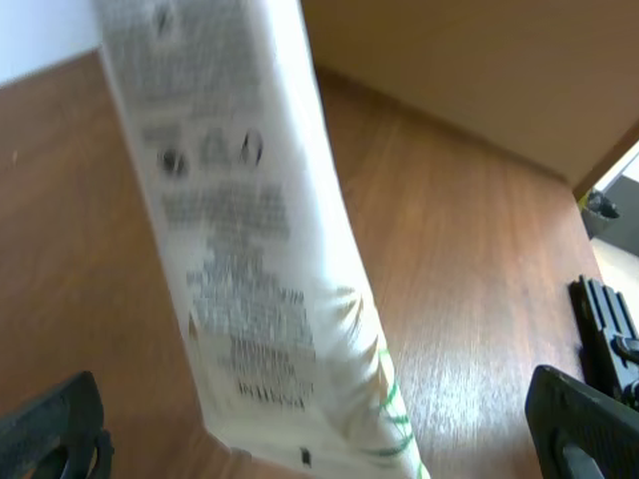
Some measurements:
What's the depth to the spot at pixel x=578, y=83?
75.4 cm
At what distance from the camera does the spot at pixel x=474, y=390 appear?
39.8 cm
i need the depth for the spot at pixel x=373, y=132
71.0 cm
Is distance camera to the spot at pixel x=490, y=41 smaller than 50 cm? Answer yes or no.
no
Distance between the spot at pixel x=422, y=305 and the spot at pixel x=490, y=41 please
54.7 cm
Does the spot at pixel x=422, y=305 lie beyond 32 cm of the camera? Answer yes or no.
yes
